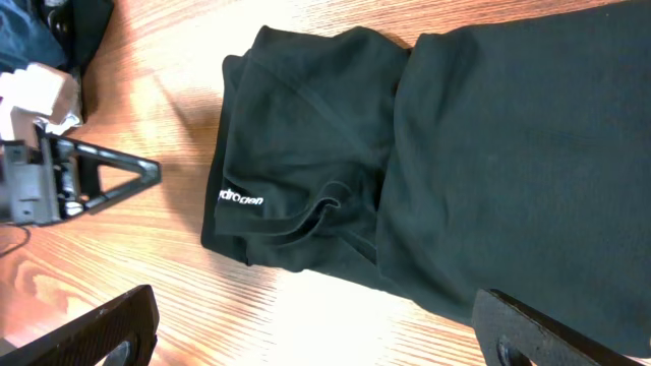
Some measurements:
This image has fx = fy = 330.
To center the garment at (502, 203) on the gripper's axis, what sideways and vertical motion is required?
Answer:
It's 10.9 cm to the right and 2.3 cm down in the gripper's frame.
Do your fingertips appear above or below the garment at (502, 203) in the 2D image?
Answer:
In the 2D image, the fingertips are below the garment at (502, 203).
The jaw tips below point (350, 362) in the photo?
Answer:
No.
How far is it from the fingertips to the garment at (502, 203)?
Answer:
My estimate: 15.2 cm.
